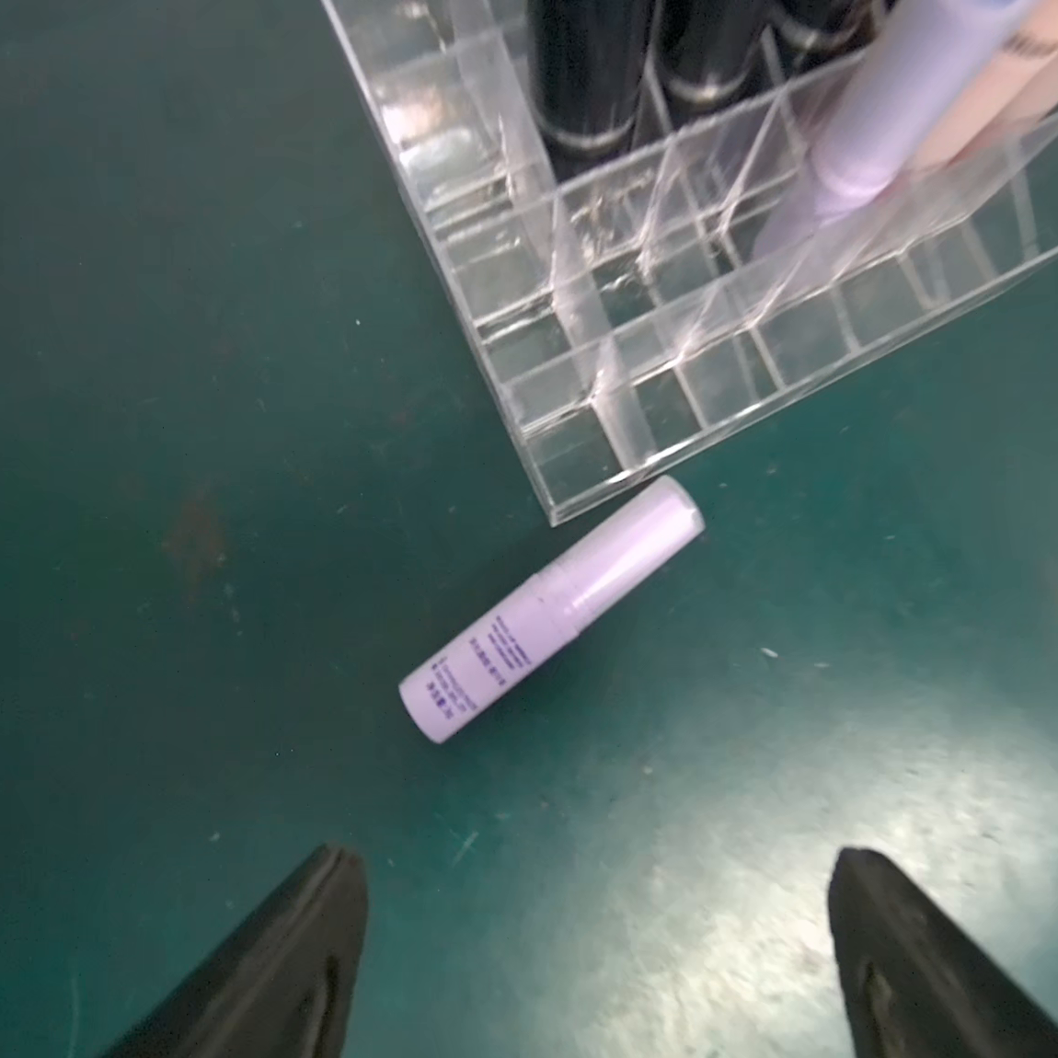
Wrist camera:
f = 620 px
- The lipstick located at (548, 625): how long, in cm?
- 8.0 centimetres.
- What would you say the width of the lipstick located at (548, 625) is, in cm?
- 1.7 centimetres.
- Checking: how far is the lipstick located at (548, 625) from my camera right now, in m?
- 0.145 metres.
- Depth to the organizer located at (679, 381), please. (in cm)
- 16.4 centimetres.
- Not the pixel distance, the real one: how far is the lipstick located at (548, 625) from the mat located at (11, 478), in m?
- 0.134 metres.
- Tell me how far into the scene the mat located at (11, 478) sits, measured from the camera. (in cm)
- 14.9 centimetres.
